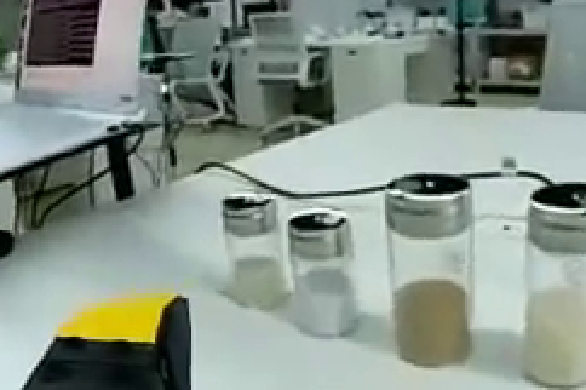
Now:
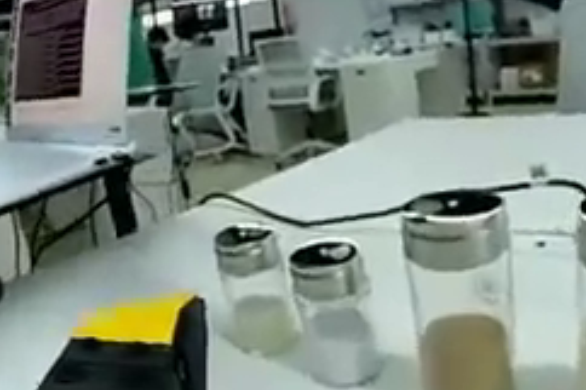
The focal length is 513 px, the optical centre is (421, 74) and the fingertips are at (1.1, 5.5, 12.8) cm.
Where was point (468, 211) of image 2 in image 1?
[442, 191]
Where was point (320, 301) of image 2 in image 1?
[313, 260]
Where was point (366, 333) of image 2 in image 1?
[349, 291]
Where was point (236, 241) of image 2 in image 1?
[240, 206]
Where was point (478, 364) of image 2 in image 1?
[442, 323]
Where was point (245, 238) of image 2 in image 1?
[249, 204]
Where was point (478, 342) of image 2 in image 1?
[443, 304]
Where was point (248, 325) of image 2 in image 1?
[245, 282]
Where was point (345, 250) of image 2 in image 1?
[335, 219]
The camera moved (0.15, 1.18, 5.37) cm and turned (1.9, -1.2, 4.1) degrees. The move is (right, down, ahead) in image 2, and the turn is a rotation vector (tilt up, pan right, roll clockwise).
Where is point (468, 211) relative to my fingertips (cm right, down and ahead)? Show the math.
In image 1: (442, 191)
Lens distortion: small
Without the rotation = (442, 191) rotated by (-1.9, 1.2, -4.1) degrees = (462, 207)
Parallax in x = 462 - 468 = -6 px, too small to triangulate
Estimated depth ≈ 24.3 cm
Right of the camera ≈ 2.3 cm
Down from the camera ≈ 6.7 cm
From the fingertips = (right, down, depth) - fingertips = (2.3, 6.7, 24.3) - (1.1, 5.5, 12.8) = (1.2, 1.2, 11.5) cm
Is that point where the fingertips would close? no
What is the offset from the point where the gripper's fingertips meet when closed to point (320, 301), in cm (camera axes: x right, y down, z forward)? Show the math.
In image 1: (313, 260)
Lens distortion: too large to triangulate
Estimated depth ≈ 27.1 cm
Right of the camera ≈ -5.8 cm
Down from the camera ≈ 13.1 cm
From the fingertips = (right, down, depth) - fingertips = (-5.8, 13.1, 27.1) - (1.1, 5.5, 12.8) = (-6.9, 7.6, 14.3) cm
Is that point where the fingertips would close? no
